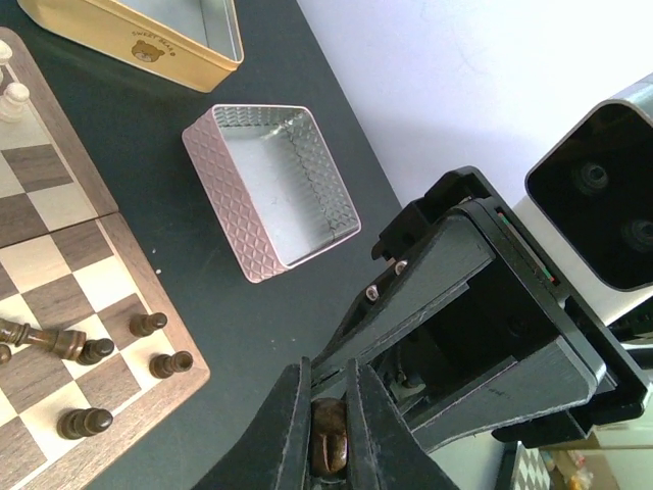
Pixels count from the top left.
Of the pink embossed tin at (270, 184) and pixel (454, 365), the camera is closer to pixel (454, 365).
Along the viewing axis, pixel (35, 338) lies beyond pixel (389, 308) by 10.4 cm.
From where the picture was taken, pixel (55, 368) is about 23.2 cm away.
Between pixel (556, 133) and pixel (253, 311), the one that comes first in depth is pixel (253, 311).
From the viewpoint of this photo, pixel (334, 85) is 71.1 cm away.
